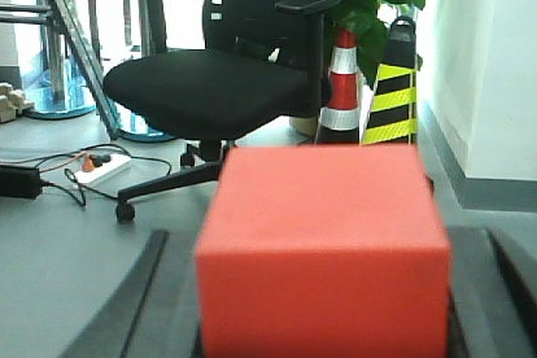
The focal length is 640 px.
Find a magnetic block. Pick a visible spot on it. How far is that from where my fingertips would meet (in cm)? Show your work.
Where the fingertips would meet: at (318, 255), depth ≈ 12.0 cm
Magnetic block: at (324, 250), depth ≈ 7.7 cm
Ahead = object depth − fingertip depth = 7.7 − 12.0 = -4.3 cm
Right of the fingertips ≈ 0.1 cm
Down from the fingertips ≈ -1.1 cm
Straight-line distance = √(ahead² + right² + down²) = √((-4.3)² + 0.1² + (-1.1)²) = 4.4 cm
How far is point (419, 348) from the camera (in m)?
0.086
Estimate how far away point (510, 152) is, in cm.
196.4
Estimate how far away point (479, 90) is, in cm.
192.0
